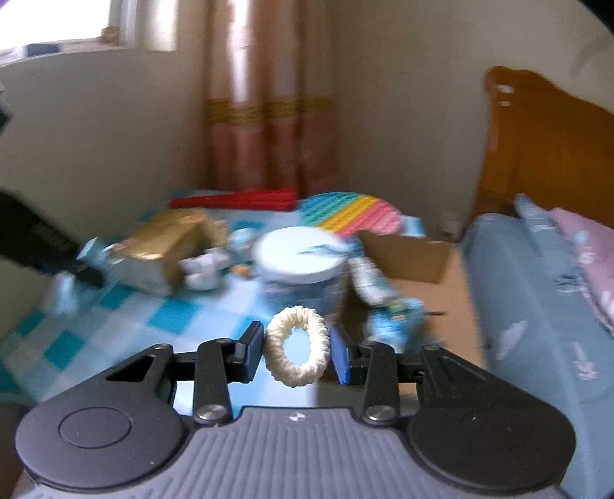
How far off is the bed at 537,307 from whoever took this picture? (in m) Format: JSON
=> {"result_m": 0.497}
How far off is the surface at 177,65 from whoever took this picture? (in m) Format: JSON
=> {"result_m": 0.512}
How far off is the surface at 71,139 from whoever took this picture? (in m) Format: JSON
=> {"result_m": 0.324}
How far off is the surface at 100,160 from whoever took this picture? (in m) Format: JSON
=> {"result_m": 0.402}
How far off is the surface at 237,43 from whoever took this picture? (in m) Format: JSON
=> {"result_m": 0.497}
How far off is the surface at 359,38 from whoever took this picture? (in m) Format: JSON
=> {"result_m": 0.867}
